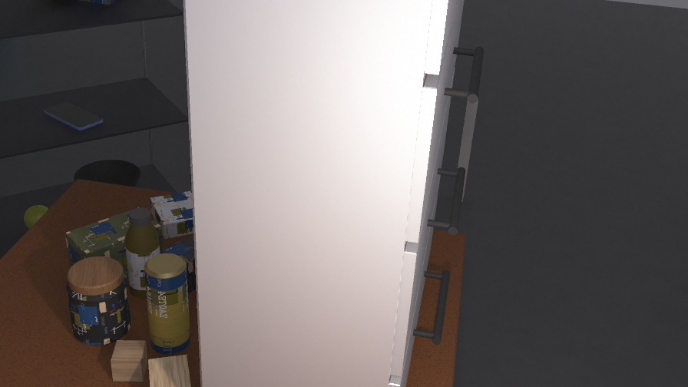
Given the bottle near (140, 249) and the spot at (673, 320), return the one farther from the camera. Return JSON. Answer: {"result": "spot at (673, 320)"}
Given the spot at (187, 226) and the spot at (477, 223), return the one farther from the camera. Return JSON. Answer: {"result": "spot at (477, 223)"}
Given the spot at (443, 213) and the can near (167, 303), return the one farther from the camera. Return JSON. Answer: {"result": "spot at (443, 213)"}
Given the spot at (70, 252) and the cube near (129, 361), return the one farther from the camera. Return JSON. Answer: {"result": "spot at (70, 252)"}
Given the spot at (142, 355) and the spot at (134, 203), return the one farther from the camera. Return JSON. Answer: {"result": "spot at (134, 203)"}
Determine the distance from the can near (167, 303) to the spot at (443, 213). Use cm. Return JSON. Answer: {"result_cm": 189.7}
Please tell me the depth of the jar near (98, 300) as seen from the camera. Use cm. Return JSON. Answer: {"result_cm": 103.8}
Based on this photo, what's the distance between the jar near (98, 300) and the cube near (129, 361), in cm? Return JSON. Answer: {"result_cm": 9.1}
